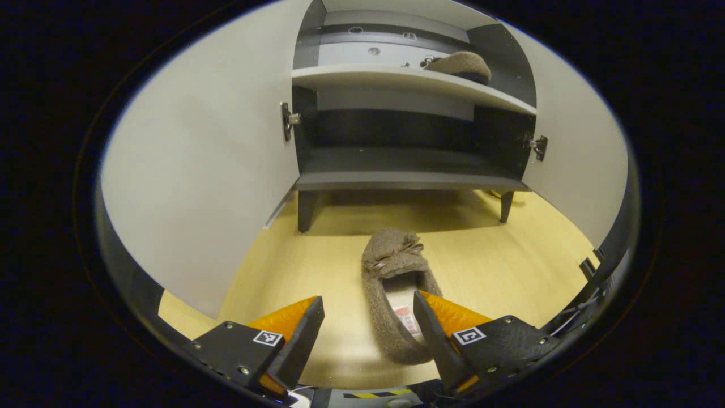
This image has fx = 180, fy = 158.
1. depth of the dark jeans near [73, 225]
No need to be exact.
I don't see any dark jeans in this image.
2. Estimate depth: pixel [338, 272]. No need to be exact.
~26 cm
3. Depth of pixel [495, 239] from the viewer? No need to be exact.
~30 cm
